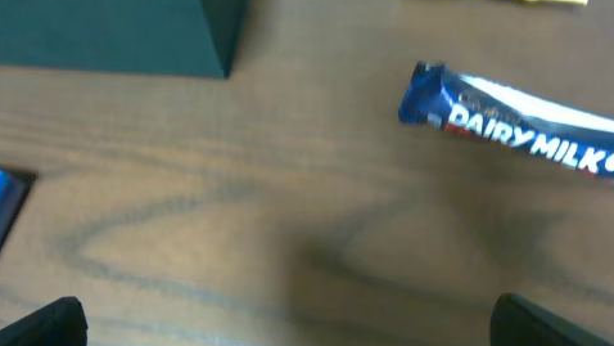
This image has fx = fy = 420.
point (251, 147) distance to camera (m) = 0.24
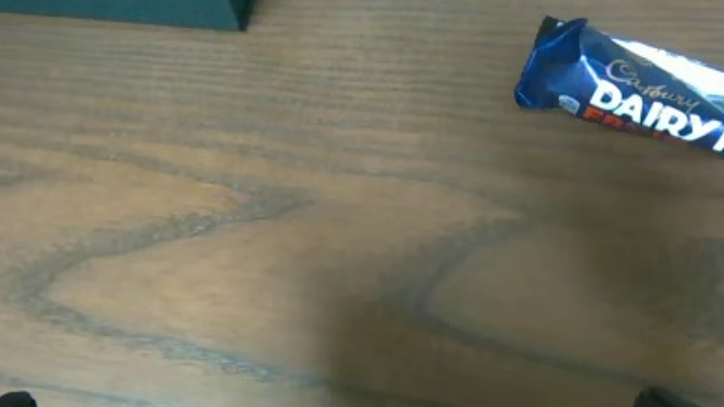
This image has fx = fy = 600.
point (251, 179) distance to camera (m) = 0.23
